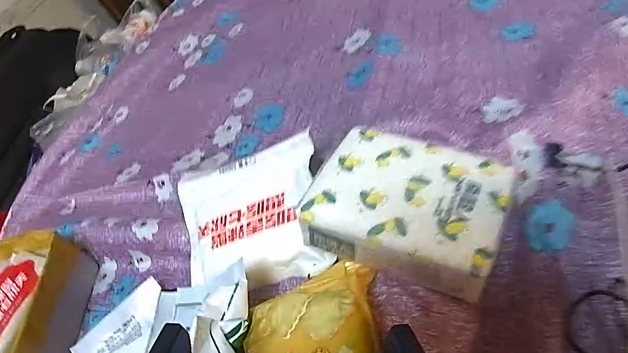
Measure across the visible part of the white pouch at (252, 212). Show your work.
Real size ≈ 6.1 cm
Edges: (242, 160), (266, 284)
Size in the image = √((266 - 242)² + (284 - 160)²) = 126 px
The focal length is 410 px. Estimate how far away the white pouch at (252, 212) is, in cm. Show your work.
Depth = focal length · real size / size in the image = 410 · 6.1 / 126 = 19.8 cm
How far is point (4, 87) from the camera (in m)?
1.021
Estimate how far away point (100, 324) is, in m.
0.209
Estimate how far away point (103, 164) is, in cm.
33.4
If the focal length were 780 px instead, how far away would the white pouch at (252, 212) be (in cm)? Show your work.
Depth = focal length · real size / size in the image = 780 · 6.1 / 126 = 37.8 cm
